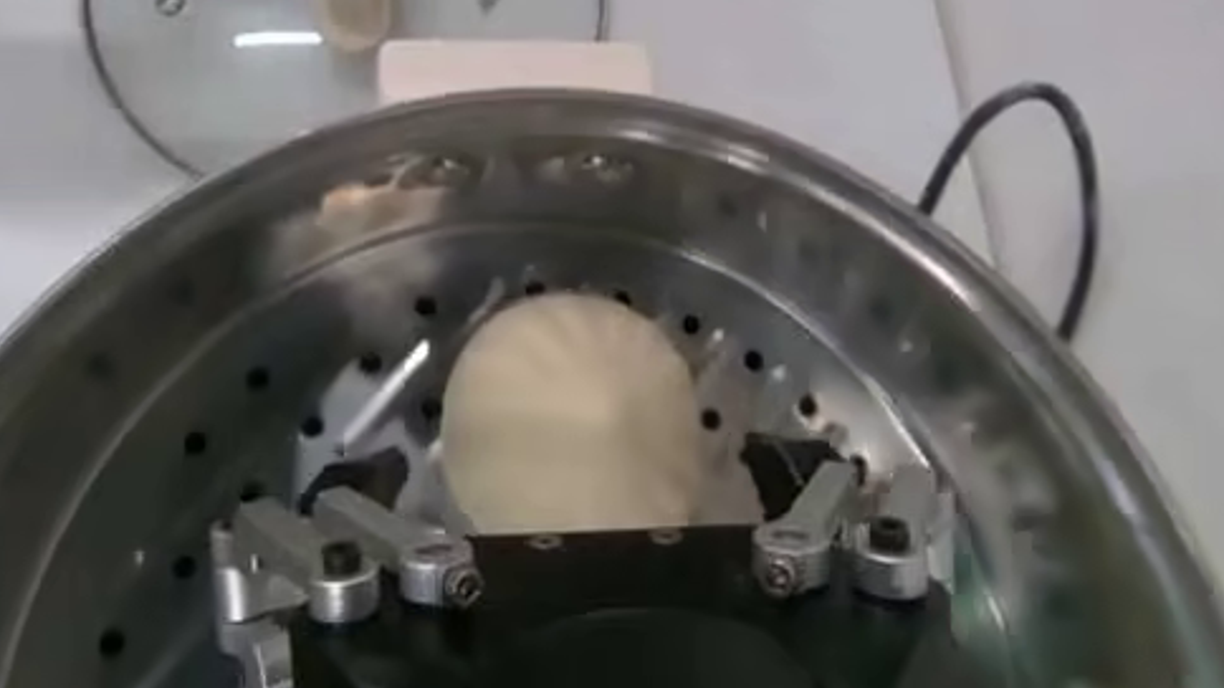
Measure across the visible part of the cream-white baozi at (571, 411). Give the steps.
Real size ≈ 7.0 cm
Opposite edges: (440, 418), (700, 405)
Size in pixels = √((700 − 440)² + (418 − 405)²) = 260 px
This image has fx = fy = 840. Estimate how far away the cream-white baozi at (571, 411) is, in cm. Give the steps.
Distance from the camera = focal length × real size ÷ size in pixels = 840 × 7.0 ÷ 260 = 22.6 cm
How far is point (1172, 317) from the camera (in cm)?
46.5
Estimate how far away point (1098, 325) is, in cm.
45.5
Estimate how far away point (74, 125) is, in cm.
42.0
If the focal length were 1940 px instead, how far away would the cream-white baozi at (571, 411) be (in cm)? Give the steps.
Distance from the camera = focal length × real size ÷ size in pixels = 1940 × 7.0 ÷ 260 = 52.2 cm
